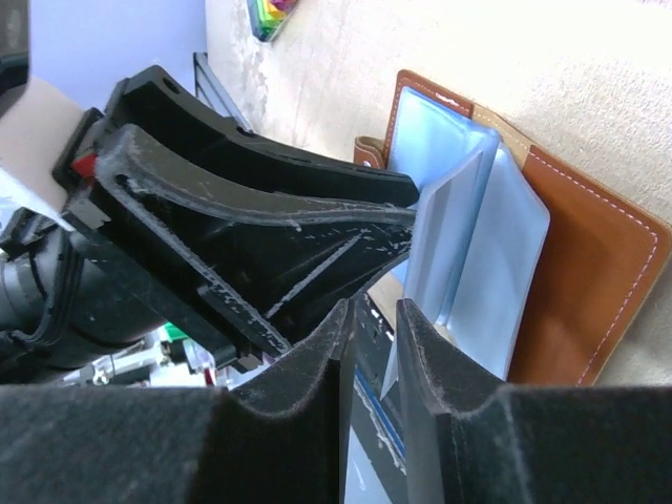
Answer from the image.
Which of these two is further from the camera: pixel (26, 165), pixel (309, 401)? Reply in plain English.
Pixel (26, 165) is farther.

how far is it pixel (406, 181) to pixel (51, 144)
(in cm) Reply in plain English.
Around 13.5cm, point to point.

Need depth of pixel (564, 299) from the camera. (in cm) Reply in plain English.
Roughly 15.2cm.

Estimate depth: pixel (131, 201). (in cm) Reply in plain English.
Around 14.2cm.

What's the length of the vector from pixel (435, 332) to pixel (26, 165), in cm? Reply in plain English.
They're about 12.4cm apart.

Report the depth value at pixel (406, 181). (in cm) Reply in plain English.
Depth: 21.0cm.

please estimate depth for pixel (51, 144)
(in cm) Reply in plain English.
It's 15.1cm away.

